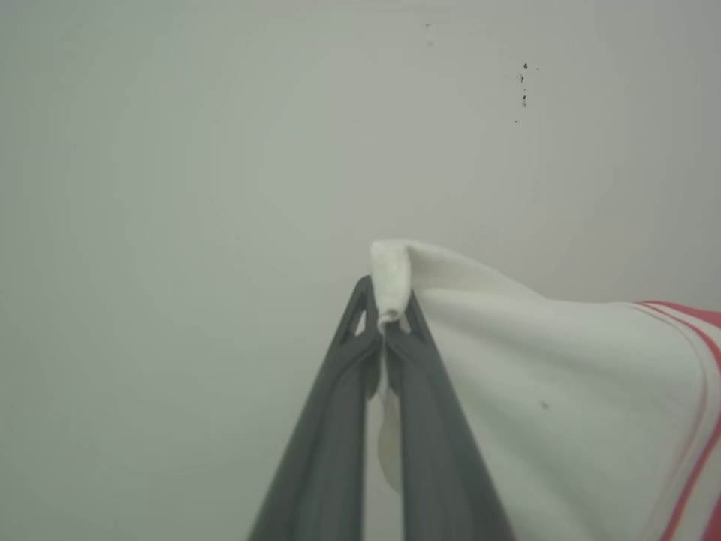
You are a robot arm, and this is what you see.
> How far away from the viewer does point [288, 184] sit?
The camera is 49.8 centimetres from point [288, 184].
> How far does point [279, 94] lie from the point of view of this shot?
About 48.1 centimetres from the camera.
> How much distance lies between point [419, 153] and point [404, 100], point to point?
Roughly 7.1 centimetres in a straight line.
> Quick one: depth of point [320, 99]?
It's 47.6 centimetres away.
> Give me the range from the camera to point [419, 153].
Its depth is about 49.2 centimetres.
> How far is point [404, 100] from where the picture was taken?
That's 46.6 centimetres.
